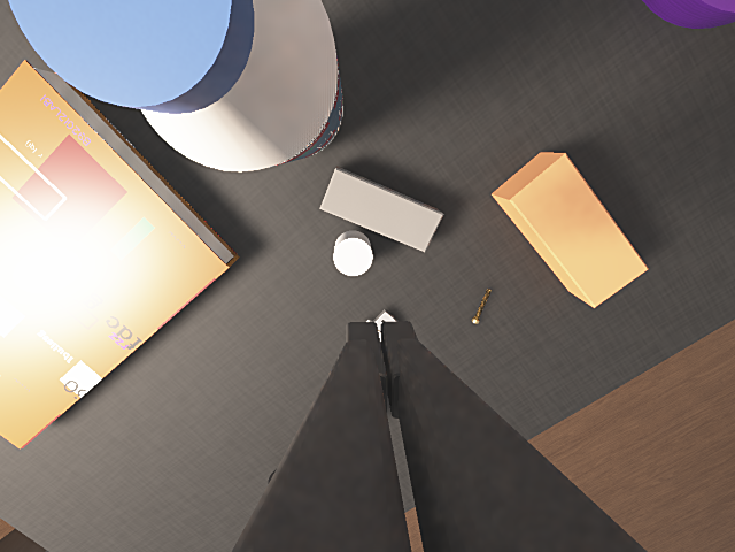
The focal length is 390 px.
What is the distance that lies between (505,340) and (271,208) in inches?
6.68

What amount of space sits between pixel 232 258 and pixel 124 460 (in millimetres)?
181

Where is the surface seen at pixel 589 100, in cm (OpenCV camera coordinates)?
(11.7, -9.3, 21.2)

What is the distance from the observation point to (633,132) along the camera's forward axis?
0.716 ft

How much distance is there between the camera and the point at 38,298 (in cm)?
20.9

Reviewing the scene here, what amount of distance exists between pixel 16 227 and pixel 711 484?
1851 millimetres

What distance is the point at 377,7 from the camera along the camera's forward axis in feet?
0.633

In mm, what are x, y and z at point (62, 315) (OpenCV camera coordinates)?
(-175, 23, 213)

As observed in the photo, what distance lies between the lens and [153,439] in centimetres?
27.0

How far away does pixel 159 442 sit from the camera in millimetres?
270

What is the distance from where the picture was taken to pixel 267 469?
0.282m

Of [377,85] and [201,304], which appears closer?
[377,85]

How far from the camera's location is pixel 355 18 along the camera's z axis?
0.637ft

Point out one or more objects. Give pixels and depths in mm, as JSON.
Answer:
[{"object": "bottle", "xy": [201, 69], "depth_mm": 53}, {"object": "book", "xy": [35, 259], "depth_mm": 202}, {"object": "block", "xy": [380, 209], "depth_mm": 206}, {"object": "cylinder", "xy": [353, 253], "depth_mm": 212}, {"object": "bolt", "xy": [481, 307], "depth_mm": 244}]

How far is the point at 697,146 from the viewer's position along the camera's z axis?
0.222m

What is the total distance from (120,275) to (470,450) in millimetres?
213

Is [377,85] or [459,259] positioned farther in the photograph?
[459,259]
